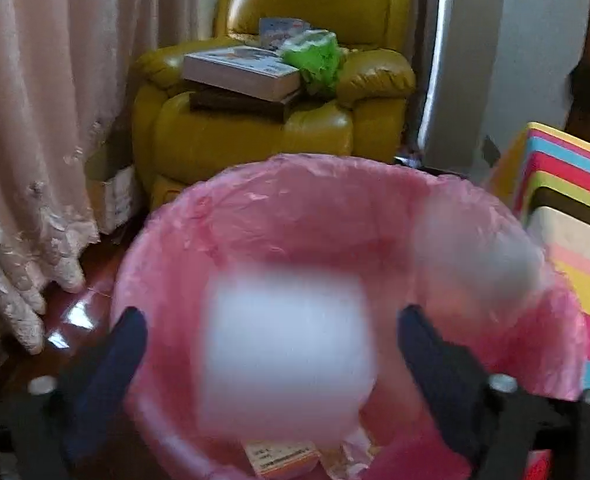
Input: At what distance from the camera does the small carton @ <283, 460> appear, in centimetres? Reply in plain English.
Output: From where the picture was taken, the small carton @ <283, 460> is about 22.7 cm away.
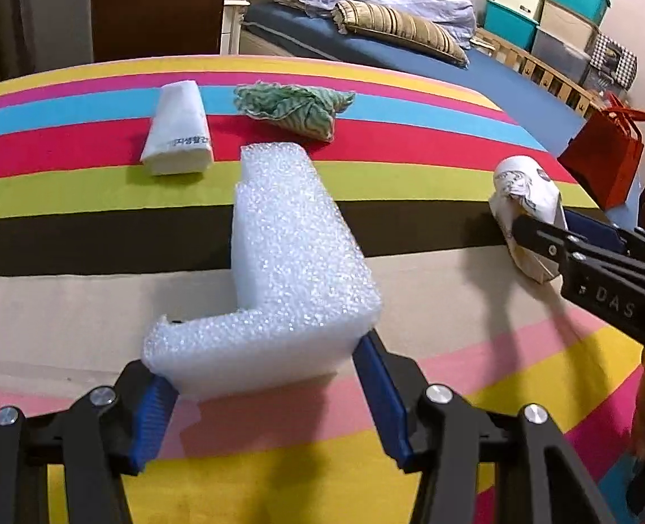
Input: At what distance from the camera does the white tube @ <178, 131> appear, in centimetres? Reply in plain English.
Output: From where the picture was taken, the white tube @ <178, 131> is about 18.0 cm away.
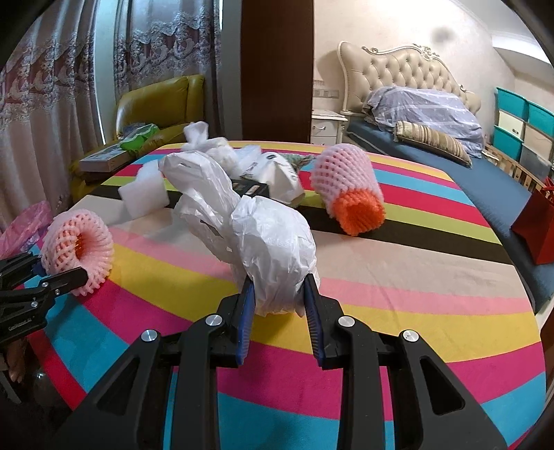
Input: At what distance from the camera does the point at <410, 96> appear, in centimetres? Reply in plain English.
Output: From where the picture was taken, the point at <410, 96> is about 117.7 cm away.
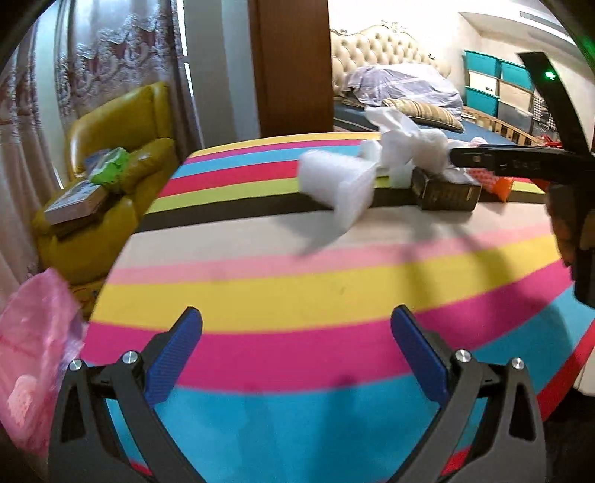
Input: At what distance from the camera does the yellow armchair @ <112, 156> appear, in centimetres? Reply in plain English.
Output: From where the picture was taken, the yellow armchair @ <112, 156> is about 84.9 cm away.
